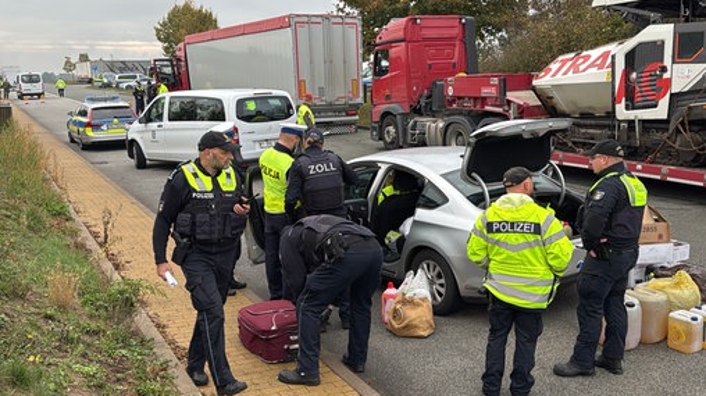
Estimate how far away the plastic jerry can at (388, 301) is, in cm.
617.6
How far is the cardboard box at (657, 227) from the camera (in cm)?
623.4
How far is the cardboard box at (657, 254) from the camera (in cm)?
622.7
